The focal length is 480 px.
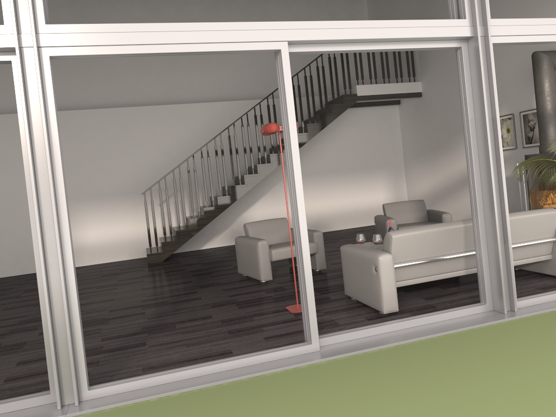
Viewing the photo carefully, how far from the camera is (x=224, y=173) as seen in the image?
9.04 meters

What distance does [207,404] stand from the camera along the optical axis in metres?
2.81

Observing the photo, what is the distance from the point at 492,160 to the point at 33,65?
3363mm

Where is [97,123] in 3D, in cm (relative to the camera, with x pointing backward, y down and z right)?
(-937, -129, -351)

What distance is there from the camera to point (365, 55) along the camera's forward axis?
474 inches

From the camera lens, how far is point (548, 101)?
21.0 ft

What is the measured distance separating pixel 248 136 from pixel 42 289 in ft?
21.2

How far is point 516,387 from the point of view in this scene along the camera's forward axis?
2.62m

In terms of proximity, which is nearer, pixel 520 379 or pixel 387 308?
pixel 520 379

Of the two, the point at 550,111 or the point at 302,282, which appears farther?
the point at 550,111

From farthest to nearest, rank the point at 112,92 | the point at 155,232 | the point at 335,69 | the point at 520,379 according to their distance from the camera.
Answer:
the point at 112,92 → the point at 335,69 → the point at 155,232 → the point at 520,379

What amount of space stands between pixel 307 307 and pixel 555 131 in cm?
486

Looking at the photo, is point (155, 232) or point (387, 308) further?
point (155, 232)

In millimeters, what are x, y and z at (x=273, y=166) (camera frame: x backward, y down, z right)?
(-9301, -453, -89)

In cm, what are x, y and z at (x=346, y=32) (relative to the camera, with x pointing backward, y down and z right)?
(-349, -114, 50)

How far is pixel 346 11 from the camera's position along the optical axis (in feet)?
39.1

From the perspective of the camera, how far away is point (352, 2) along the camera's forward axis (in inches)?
471

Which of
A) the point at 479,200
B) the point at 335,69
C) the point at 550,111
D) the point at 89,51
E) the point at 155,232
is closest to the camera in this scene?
the point at 89,51

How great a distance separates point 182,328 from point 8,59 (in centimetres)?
263

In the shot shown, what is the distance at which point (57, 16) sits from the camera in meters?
10.1

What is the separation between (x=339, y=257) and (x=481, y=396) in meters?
4.66

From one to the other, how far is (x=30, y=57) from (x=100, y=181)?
6772 millimetres

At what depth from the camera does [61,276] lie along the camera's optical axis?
9.56 feet
